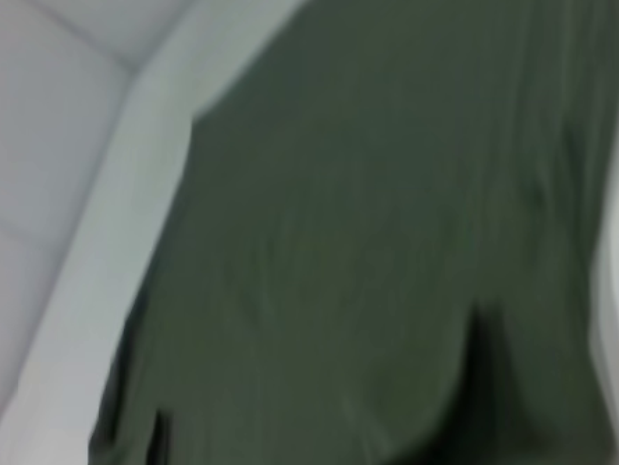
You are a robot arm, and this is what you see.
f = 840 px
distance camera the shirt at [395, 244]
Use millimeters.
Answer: 445
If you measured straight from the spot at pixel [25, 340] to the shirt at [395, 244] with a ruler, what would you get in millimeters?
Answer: 840
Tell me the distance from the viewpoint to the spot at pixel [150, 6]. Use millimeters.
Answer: 1320
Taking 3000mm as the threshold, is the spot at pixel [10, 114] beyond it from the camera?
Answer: no
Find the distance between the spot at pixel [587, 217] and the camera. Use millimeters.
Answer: 344
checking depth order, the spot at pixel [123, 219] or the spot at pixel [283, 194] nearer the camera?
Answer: spot at pixel [283, 194]
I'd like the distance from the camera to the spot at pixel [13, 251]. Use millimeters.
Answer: 1194
